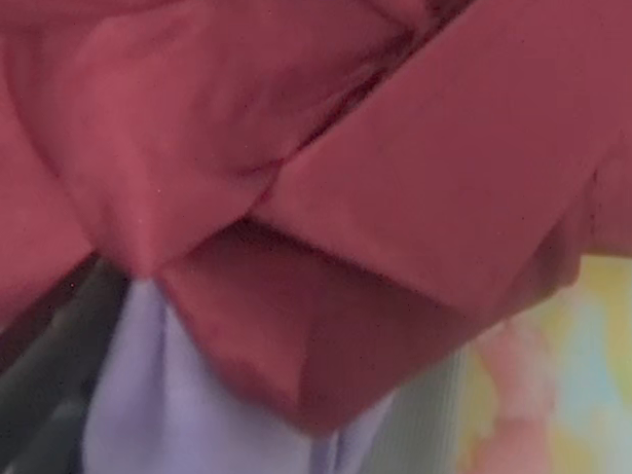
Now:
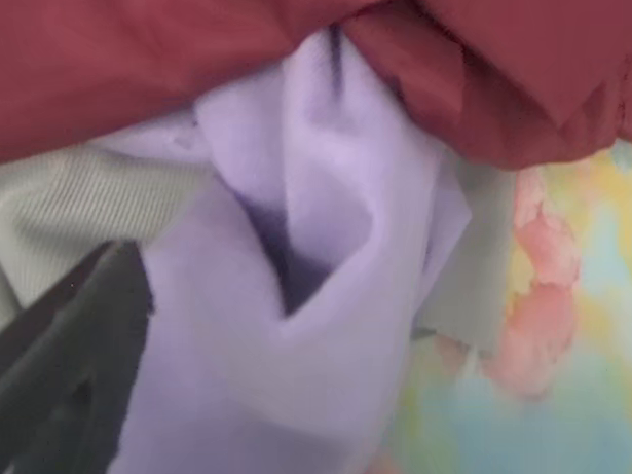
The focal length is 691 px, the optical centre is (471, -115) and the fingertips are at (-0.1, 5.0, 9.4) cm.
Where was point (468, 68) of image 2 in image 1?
[336, 285]
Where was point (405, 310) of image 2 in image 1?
out of view
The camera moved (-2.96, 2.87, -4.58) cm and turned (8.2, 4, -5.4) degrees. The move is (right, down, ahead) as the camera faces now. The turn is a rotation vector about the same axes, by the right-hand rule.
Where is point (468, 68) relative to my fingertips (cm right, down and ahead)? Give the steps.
In image 1: (336, 285)
Lens distortion: small
Without the rotation = (336, 285) rotated by (-8.2, -4, 5.4) degrees = (222, 420)
Parallax in y = 420 - 68 = 352 px
Pixels from centre = 420 - (-115) = 535 px
Depth = (focal length * move down - pixels from centre * move ahead) / parallax = (691 * 2.87 - 535 * (-4.58)) / 352 = (1983.17 - (-2450.3)) / 352 = 4433.47 / 352 = 12.6 cm
Right of the camera: about -0.1 cm
Down from the camera: about 3.1 cm
Offset = (right, down, depth) - fingertips = (-0.1, 3.1, 12.6) - (-0.1, 5.0, 9.4) = (0.0, -1.9, 3.2) cm
Between the fingers? no
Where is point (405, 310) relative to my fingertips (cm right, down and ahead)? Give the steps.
In image 1: out of view, so can't triangulate
Depth: about 10.6 cm
Right of the camera: about -1.0 cm
Down from the camera: about 6.1 cm
Offset = (right, down, depth) - fingertips = (-1.0, 6.1, 10.6) - (-0.1, 5.0, 9.4) = (-0.9, 1.1, 1.2) cm
Between the fingers? maybe
